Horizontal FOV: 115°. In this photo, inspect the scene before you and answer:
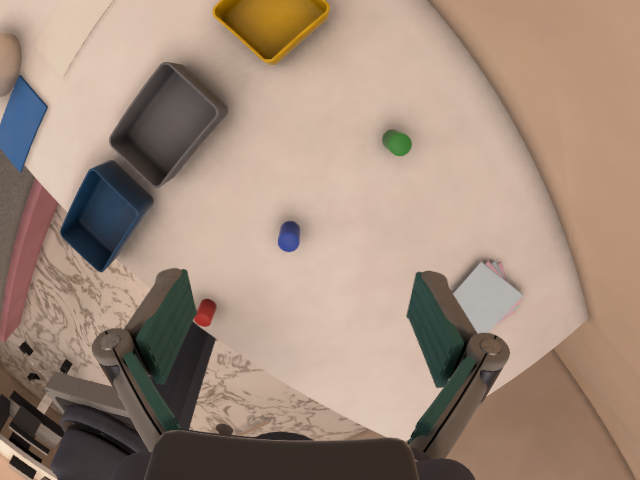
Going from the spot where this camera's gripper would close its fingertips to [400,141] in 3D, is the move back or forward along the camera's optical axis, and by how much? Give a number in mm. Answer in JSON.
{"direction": "forward", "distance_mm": 187}

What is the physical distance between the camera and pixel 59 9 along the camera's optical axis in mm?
244

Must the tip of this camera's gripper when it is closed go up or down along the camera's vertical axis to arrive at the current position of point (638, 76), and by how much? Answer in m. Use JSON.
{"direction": "up", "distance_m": 0.129}

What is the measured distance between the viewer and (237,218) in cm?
39.5

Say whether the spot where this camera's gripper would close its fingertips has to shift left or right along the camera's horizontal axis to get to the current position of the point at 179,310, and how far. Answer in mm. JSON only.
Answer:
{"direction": "left", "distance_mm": 48}

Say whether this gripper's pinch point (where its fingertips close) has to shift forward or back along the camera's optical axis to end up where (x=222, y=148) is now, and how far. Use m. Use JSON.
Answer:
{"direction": "forward", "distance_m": 0.221}

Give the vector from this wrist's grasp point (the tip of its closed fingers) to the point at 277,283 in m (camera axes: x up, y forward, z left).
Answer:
(-0.038, 0.306, 0.051)

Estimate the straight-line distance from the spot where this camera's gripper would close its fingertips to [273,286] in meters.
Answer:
0.32

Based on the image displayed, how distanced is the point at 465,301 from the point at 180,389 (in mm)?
502

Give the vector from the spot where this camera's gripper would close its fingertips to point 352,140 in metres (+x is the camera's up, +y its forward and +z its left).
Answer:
(0.139, 0.222, -0.046)

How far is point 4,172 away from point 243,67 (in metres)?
1.01

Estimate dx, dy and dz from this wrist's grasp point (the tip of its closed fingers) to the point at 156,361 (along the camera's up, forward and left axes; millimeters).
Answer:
(-19, -40, 48)

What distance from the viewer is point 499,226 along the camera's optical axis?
0.41 metres

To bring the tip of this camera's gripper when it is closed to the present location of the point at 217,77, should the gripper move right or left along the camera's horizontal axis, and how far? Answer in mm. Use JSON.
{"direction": "left", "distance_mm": 109}

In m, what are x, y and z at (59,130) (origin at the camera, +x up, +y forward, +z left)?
(0.155, 0.324, 0.368)

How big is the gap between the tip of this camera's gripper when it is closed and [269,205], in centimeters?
26.9

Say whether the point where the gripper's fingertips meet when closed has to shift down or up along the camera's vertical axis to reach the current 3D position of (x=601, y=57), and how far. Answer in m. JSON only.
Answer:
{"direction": "up", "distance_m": 0.151}

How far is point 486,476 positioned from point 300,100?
1815 millimetres

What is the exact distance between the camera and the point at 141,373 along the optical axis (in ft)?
0.25

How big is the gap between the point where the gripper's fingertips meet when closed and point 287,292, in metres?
0.32
